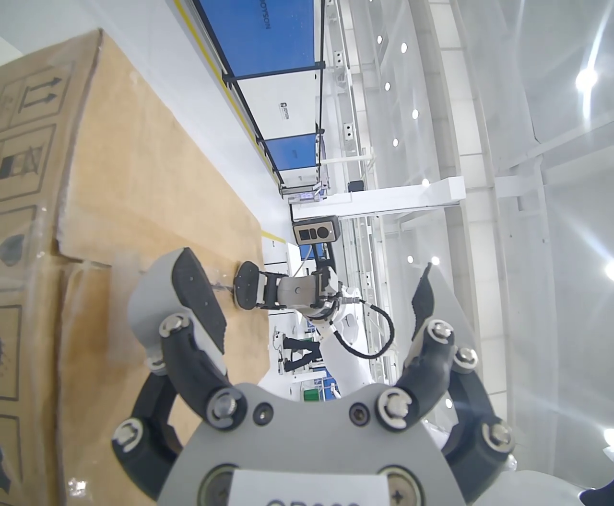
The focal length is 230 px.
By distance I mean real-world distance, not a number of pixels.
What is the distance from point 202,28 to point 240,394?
2961 millimetres

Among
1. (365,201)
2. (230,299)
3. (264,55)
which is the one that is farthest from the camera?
(365,201)

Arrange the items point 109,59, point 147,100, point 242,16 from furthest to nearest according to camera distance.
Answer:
point 242,16 → point 147,100 → point 109,59

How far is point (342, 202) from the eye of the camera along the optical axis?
19.543 ft

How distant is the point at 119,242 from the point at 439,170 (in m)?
6.271

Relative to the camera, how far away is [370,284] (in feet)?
23.914

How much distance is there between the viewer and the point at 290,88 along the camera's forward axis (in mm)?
2737

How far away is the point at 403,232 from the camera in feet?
22.579

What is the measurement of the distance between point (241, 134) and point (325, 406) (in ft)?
11.294

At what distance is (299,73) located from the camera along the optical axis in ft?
8.256

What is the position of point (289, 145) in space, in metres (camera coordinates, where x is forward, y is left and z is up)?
(4.017, 0.391, 1.898)

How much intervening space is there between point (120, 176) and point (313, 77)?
3211 mm

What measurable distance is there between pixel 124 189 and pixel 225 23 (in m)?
2.731

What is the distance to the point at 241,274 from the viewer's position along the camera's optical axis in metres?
0.272

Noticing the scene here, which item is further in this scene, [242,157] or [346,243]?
[346,243]

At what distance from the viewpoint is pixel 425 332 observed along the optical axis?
3.18 inches

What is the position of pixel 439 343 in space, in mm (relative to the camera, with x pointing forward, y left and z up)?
(75, -43, -30)

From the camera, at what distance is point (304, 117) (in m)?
3.284

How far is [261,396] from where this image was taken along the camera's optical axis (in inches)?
2.46

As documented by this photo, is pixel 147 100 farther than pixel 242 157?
No

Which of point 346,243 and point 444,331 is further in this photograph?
point 346,243

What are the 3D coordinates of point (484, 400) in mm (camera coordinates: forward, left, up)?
(67, -53, -46)
